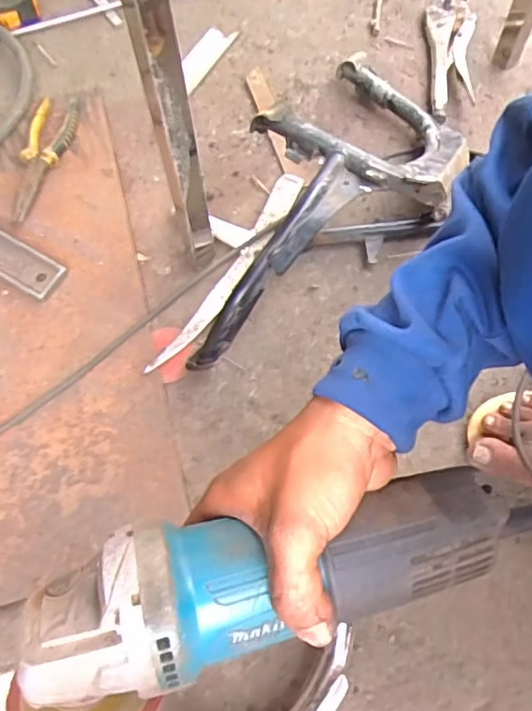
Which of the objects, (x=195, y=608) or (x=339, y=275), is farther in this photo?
(x=339, y=275)

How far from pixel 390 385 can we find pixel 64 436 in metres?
0.38

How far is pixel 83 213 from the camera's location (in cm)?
64.1

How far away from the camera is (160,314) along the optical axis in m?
0.59

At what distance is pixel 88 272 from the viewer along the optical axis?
0.62 metres

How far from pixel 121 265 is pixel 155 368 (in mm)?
130

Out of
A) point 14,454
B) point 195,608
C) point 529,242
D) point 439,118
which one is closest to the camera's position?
point 529,242

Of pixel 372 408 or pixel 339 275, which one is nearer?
pixel 372 408

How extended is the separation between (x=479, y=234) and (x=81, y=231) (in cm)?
48.3

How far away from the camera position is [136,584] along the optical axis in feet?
0.81

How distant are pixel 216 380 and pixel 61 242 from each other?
24.3cm

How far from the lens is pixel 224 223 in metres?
0.63

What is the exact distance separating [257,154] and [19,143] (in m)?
0.29

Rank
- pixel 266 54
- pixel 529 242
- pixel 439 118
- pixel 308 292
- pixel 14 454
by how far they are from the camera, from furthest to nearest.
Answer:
pixel 266 54, pixel 439 118, pixel 308 292, pixel 14 454, pixel 529 242

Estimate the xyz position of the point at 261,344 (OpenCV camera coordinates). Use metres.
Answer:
(-0.005, -0.011, 0.584)

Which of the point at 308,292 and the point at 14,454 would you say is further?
the point at 308,292

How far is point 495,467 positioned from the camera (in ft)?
1.65

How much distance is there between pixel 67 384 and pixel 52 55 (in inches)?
18.45

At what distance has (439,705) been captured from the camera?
450mm

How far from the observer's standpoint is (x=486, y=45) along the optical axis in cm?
73.2

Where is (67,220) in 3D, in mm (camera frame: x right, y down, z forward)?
(-226, -154, 642)

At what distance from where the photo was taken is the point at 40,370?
0.57 metres

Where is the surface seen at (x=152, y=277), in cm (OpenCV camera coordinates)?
(-12.5, -8.6, 62.0)
